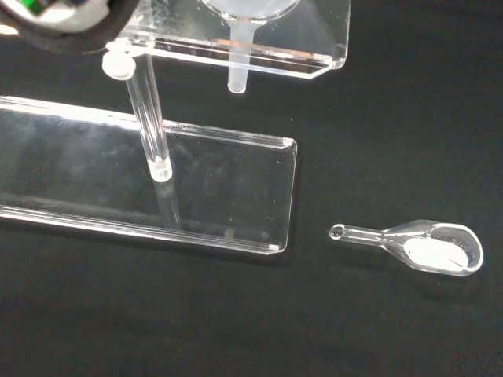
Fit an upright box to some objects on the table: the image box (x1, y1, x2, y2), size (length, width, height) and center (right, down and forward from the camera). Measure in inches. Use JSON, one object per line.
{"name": "glass weighing funnel", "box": [329, 220, 483, 276], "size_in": [4.1, 1.3, 0.7], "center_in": [4.3, 1.6, 13.4]}

